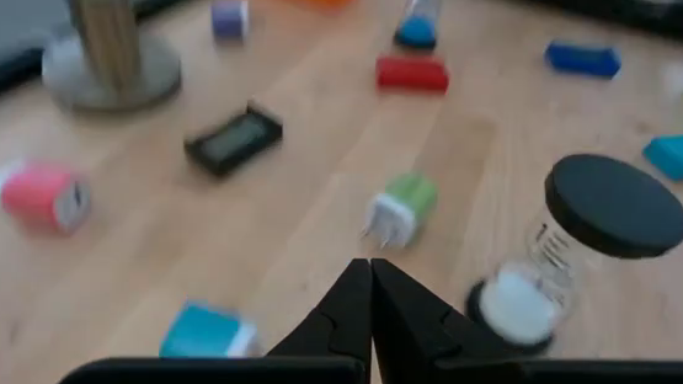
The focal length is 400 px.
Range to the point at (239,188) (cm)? Its depth is about 26 centimetres.
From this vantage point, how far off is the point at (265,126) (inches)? It's about 11 inches away.
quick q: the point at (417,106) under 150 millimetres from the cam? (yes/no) no
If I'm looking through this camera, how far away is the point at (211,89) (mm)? The point at (211,89) sits about 330 millimetres away.
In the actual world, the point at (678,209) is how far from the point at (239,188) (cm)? Roughly 22 centimetres in a straight line.
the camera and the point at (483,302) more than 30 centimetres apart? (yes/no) no
